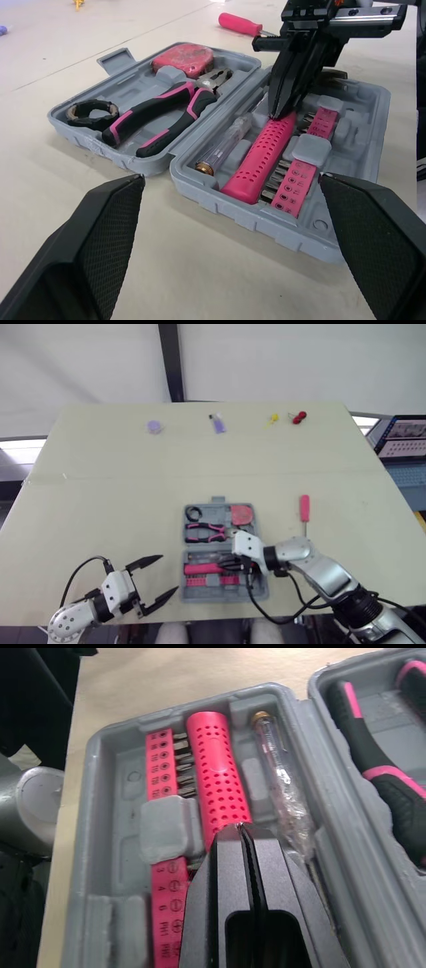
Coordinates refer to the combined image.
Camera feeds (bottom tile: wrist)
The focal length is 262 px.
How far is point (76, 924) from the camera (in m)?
0.108
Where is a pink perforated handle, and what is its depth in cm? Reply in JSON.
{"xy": [216, 774], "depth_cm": 12.9}
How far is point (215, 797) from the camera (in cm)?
12.3
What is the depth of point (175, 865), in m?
0.113
